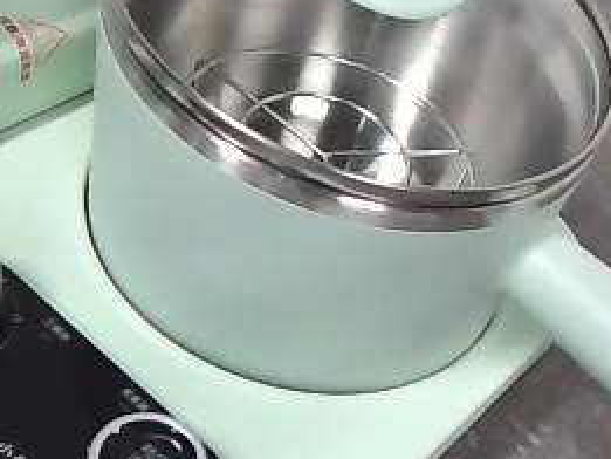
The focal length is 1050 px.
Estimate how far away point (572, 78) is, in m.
0.338
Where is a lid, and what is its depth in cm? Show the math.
Pixel: (349, 33)
Edge pixels: (108, 39), (607, 39)
Apparent size = 607 − 108 = 499 px
Physical size ≈ 15.4 cm
Depth = focal length × physical size / apparent size = 1050 × 15.4 / 499 = 32.4 cm
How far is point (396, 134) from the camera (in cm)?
37.4
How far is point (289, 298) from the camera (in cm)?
30.4
